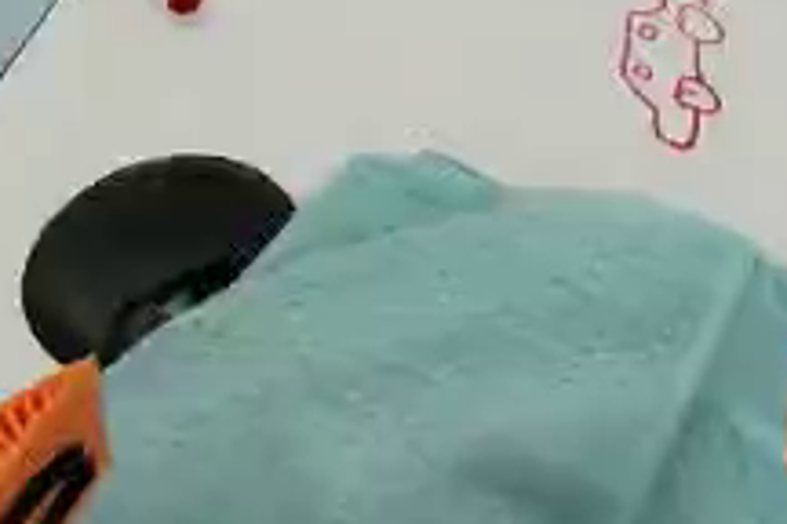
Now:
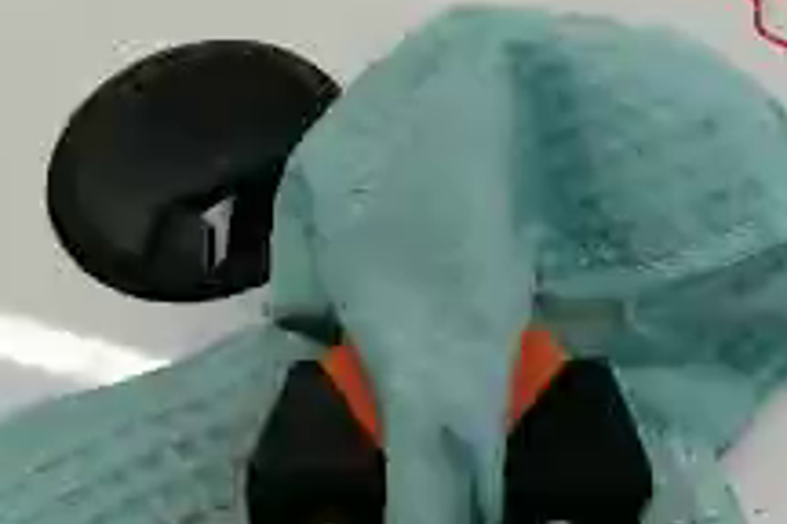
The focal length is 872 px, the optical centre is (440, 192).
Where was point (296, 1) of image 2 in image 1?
[249, 120]
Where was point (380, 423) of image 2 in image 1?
moved
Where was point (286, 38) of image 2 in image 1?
[239, 151]
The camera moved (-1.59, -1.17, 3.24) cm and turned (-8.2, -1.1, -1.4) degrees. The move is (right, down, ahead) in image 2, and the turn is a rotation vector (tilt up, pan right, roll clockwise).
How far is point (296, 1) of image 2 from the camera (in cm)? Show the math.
Match in image 1: (249, 120)
Lens distortion: small
Corrected for the turn = (249, 120) rotated by (8.2, 1.1, 1.4) degrees = (266, -12)
Shift in x = 266 - 296 = -30 px
Pixels from centre = 266 - 440 = -174 px
Depth = (focal length × move right - pixels from centre × move ahead) / shift = (872 × (-1.59) - (-174) × 3.24) / (-30) = (-1386.48 - (-563.76)) / (-30) = -822.72 / (-30) = 27.4 cm
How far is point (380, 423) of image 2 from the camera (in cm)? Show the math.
Match in image 1: it moved, so can't triangulate
Depth ≈ 14.0 cm
